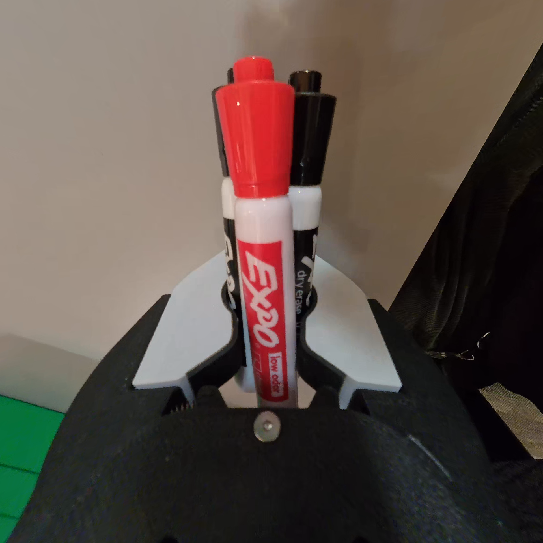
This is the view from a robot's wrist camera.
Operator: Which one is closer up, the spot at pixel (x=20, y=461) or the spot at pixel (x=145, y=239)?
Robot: the spot at pixel (x=145, y=239)
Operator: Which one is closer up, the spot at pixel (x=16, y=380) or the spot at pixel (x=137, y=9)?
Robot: the spot at pixel (x=137, y=9)
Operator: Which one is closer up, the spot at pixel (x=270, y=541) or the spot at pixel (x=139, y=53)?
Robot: the spot at pixel (x=270, y=541)
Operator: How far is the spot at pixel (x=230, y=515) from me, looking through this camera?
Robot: about 1.5 in
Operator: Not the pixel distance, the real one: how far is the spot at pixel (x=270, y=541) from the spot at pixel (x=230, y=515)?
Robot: about 0.3 in
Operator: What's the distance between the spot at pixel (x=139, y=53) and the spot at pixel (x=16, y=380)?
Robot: about 11.9 in
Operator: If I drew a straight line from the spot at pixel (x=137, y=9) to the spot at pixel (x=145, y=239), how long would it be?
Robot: about 4.7 in
